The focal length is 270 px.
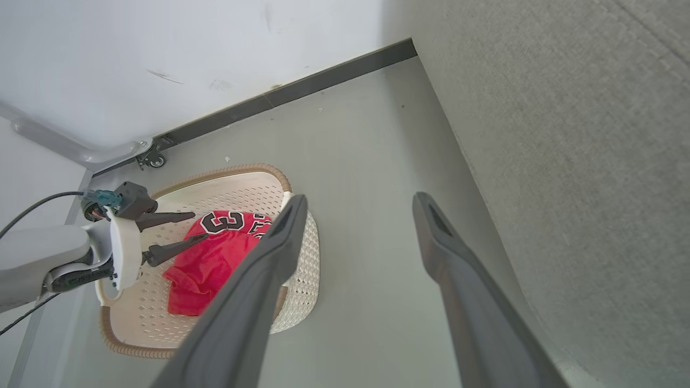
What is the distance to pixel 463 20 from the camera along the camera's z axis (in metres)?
0.214

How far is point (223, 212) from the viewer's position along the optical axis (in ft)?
1.578

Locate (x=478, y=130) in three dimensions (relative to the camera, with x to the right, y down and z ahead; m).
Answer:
(0.120, -0.055, 0.241)

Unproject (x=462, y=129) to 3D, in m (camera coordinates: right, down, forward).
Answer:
(0.128, -0.068, 0.291)

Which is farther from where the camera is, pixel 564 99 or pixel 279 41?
pixel 279 41

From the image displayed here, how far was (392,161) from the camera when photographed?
19.39 inches

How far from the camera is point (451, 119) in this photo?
325 millimetres

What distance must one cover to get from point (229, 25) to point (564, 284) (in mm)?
587

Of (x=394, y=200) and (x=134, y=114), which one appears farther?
(x=134, y=114)

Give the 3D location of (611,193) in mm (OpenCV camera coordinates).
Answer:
(126, 1, 121)

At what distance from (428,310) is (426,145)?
277 mm

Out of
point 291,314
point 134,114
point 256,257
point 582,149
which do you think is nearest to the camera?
point 256,257

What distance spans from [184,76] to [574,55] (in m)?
0.637

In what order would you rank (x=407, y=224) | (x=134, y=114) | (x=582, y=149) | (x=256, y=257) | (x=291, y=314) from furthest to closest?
(x=134, y=114) > (x=407, y=224) > (x=291, y=314) > (x=582, y=149) > (x=256, y=257)

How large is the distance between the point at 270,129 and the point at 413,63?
1.167ft

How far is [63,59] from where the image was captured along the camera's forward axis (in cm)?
46.4

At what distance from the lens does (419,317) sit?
37.2 centimetres

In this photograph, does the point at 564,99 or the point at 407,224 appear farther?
the point at 407,224

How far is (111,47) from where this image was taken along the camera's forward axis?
466 millimetres

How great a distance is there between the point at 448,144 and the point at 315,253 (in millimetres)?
298

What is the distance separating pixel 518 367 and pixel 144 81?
0.718 meters

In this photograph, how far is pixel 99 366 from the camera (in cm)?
49.1

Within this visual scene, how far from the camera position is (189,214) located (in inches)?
16.59
